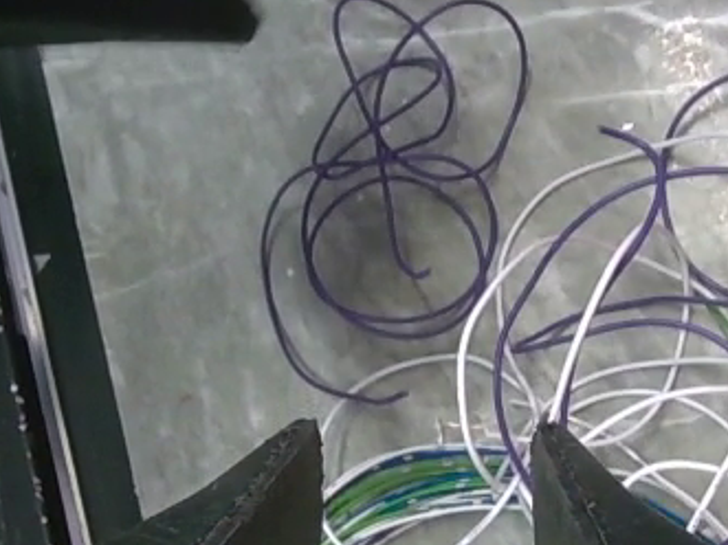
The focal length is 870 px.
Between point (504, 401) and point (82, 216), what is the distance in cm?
18.3

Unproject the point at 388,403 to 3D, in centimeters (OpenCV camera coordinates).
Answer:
(0.8, 4.3, 28.3)

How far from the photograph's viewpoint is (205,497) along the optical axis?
0.11m

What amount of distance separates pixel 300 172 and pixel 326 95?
30mm

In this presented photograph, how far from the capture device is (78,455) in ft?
1.09

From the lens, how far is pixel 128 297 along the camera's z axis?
0.33 metres

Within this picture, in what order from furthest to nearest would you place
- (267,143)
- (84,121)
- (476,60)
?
1. (84,121)
2. (267,143)
3. (476,60)

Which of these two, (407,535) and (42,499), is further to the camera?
(42,499)

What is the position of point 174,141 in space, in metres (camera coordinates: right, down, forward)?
(-0.070, -0.048, 0.337)

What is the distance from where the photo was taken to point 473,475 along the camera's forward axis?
26.1 cm

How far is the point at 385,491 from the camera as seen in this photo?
0.27 m

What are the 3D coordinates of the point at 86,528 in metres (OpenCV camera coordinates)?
(-0.102, 0.095, 0.325)

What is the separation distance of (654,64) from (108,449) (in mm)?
235

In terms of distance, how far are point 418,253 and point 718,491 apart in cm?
12.0

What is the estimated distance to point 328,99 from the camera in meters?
0.31

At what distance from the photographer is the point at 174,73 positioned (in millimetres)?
344

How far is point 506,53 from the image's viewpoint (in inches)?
11.39

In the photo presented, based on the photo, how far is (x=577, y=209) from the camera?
0.884ft

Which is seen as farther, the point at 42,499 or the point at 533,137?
the point at 42,499

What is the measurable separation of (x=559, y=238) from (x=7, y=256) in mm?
226

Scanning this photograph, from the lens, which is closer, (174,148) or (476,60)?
(476,60)

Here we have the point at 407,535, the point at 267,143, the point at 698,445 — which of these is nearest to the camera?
the point at 698,445

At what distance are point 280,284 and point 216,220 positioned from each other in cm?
3.7
